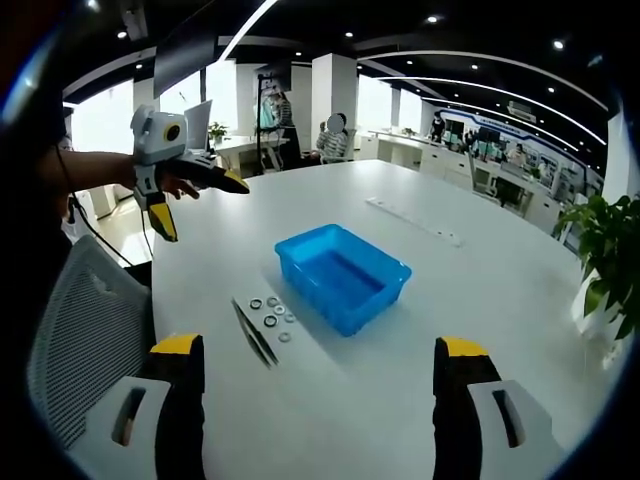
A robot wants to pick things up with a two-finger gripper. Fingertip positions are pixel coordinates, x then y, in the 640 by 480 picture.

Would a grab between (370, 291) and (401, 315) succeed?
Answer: Yes

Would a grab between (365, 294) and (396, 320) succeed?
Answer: Yes

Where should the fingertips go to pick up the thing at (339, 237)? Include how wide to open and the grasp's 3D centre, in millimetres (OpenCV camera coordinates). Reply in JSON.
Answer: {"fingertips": [[282, 292], [328, 285]], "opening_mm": 62, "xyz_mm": [-20, 60, 277]}

